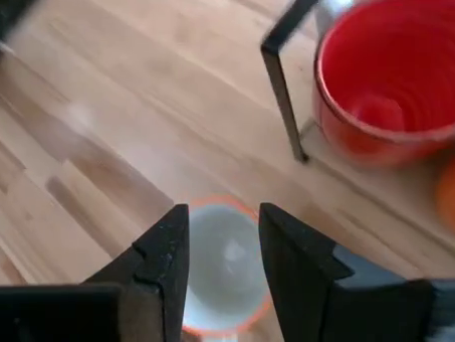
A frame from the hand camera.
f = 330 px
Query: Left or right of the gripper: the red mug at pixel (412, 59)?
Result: right
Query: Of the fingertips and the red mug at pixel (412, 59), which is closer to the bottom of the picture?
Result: the fingertips
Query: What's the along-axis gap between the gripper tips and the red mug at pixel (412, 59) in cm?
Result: 10.5
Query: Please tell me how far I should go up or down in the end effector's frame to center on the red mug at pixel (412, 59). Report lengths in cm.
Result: up by 4.5
